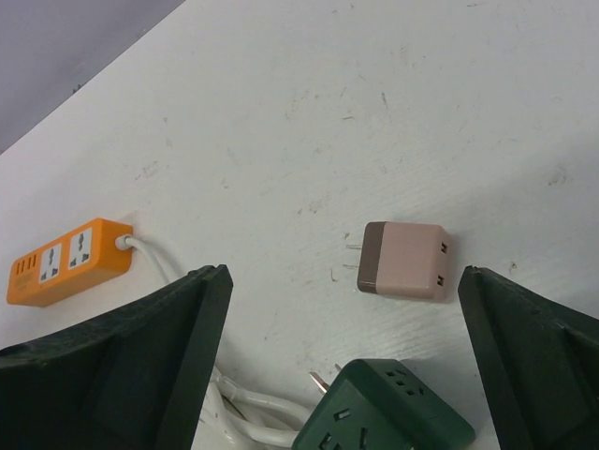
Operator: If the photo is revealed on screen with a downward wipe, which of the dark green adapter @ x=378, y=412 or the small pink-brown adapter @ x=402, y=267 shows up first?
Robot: The small pink-brown adapter
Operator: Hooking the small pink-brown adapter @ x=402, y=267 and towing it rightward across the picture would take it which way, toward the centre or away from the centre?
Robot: Away from the centre
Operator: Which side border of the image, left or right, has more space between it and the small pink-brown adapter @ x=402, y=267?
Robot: Left
